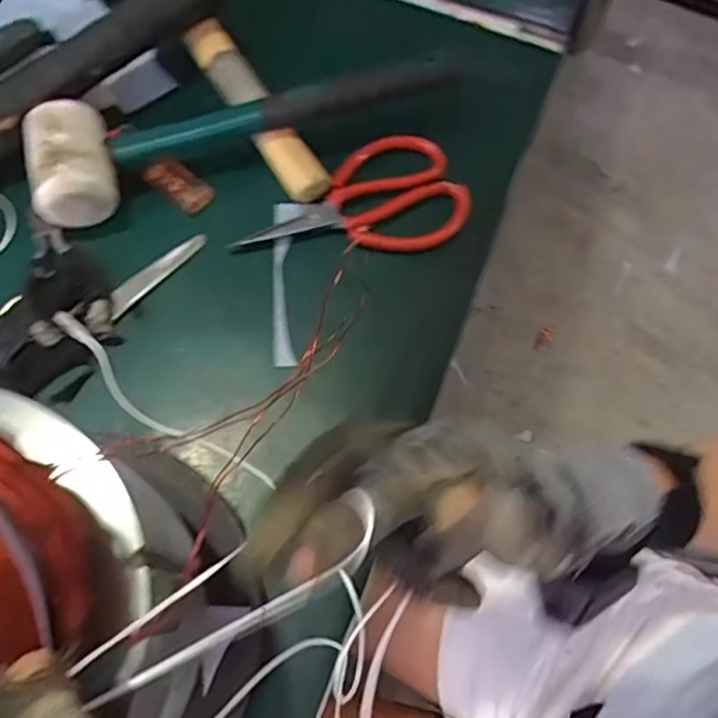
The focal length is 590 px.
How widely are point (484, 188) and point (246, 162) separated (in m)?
0.320

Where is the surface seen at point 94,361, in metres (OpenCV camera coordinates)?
(-0.158, 0.002, 0.354)

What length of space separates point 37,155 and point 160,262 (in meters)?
0.095

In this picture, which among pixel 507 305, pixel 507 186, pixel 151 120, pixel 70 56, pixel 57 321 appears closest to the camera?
pixel 57 321

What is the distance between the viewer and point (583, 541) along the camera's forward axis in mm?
225

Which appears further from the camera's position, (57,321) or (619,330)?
(619,330)

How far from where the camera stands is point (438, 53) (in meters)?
0.401

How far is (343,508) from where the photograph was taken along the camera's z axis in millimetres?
175

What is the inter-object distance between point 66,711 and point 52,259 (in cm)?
31.1

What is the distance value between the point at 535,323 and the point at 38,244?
96.8cm

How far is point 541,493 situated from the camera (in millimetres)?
213

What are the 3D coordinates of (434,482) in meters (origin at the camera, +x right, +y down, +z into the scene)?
(0.024, 0.039, 0.187)

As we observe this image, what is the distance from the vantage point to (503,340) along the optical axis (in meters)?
1.152

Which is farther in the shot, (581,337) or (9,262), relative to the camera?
(581,337)

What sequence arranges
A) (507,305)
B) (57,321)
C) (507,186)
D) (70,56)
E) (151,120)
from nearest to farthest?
(57,321) < (70,56) < (151,120) < (507,186) < (507,305)

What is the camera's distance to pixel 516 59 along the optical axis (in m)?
0.446

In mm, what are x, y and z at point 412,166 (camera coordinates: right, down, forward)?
(38, -138, 423)

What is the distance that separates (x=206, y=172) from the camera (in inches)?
16.83

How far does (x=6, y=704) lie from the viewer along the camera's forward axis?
0.405ft

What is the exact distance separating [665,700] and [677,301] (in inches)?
40.05

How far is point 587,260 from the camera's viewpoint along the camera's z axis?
126.6 centimetres

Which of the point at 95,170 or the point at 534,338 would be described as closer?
the point at 95,170

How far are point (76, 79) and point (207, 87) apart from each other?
85 millimetres
